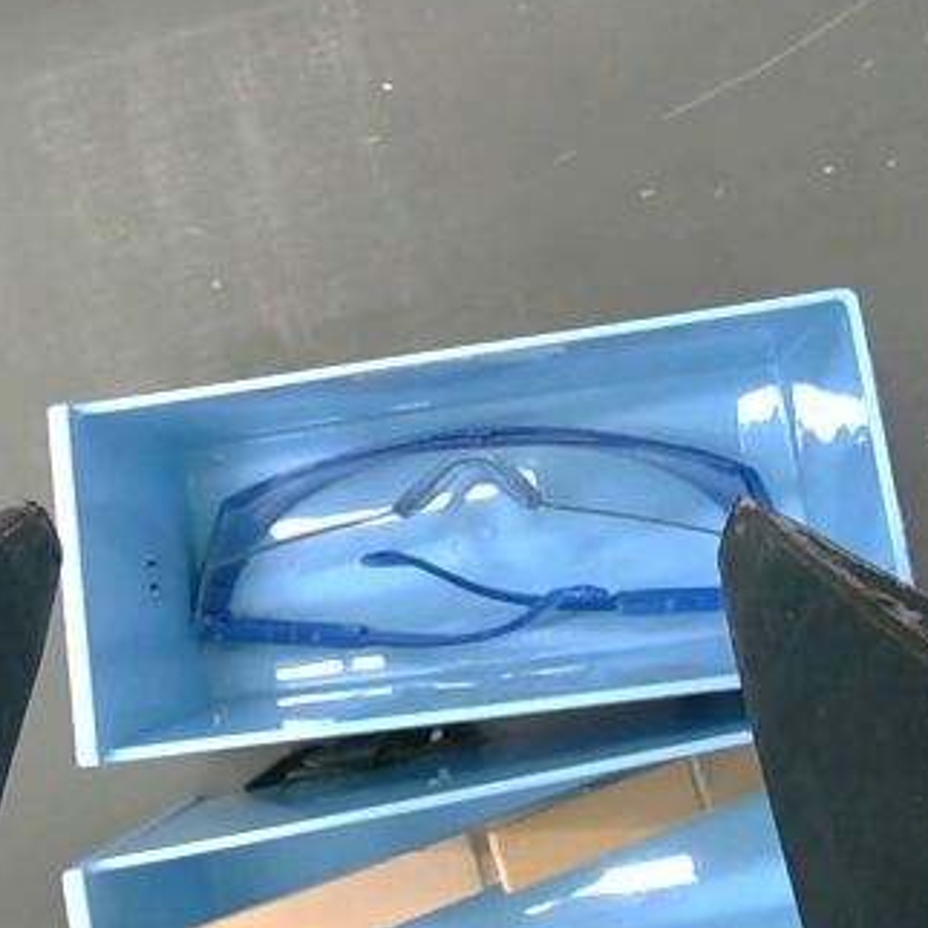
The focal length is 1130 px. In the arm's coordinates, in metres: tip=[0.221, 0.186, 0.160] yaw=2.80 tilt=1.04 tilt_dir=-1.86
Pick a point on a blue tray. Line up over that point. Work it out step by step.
Blue tray: pixel (765, 384)
Where the gripper would land: (444, 558)
Error right in the image ≈ 0.082 m
Error up in the image ≈ 0.043 m
Image right, in the arm's axes = (cos(yaw), sin(yaw)) = (cos(2.80), sin(2.80)) = (-0.942, 0.335)
Image up, in the arm's axes = (-sin(yaw), cos(yaw)) = (-0.335, -0.942)
Move = error right * image right + error up * image up = 0.082 * (-0.942, 0.335) + 0.043 * (-0.335, -0.942) = (-0.092, -0.013) m
Goal = tip + move = (0.221, 0.186) + (-0.092, -0.013) = (0.129, 0.173) m
Distance to move = sqrt((-0.092)^2 + (-0.013)^2) = 0.093 m
Lined up to begin with (within 0.02 m)? 0.093 >= 0.02, so no
